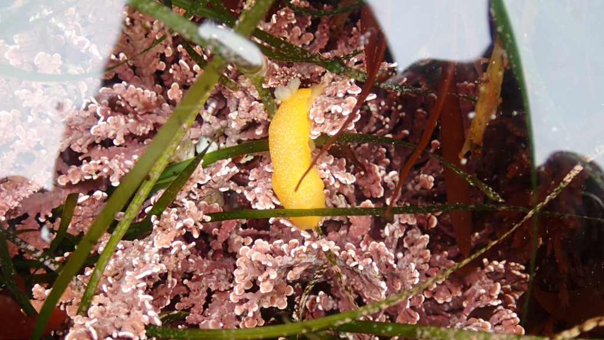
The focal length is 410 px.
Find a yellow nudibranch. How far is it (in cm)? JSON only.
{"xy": [295, 151], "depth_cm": 9.7}
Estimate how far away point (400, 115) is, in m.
0.115
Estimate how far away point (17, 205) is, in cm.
9.9
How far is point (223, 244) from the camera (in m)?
0.108
